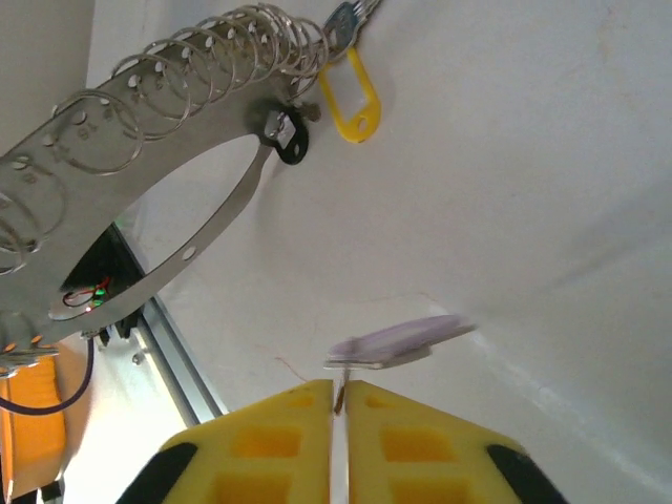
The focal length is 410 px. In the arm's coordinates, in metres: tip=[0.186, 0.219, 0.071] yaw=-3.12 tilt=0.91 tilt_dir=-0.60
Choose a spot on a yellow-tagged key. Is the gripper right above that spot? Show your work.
Yellow-tagged key: pixel (352, 99)
Where the gripper would land: (473, 355)
Gap right in the picture ≈ -0.056 m
Gap up in the picture ≈ 0.100 m
Picture right, in the arm's axes = (cos(yaw), sin(yaw)) = (cos(-3.12), sin(-3.12)) = (-1.000, -0.022)
Picture up, in the arm's axes = (-sin(yaw), cos(yaw)) = (0.022, -1.000)
Move = gap right · picture right + gap up · picture up = -0.056 · (-1.000, -0.022) + 0.100 · (0.022, -1.000) = (0.058, -0.099) m
New position = tip + move = (0.186, 0.219) + (0.058, -0.099) = (0.244, 0.120) m
Length of the move = √(0.058² + (-0.099)²) = 0.115 m
Lined up (within 0.02 m)? 0.115 ≥ 0.02, so no
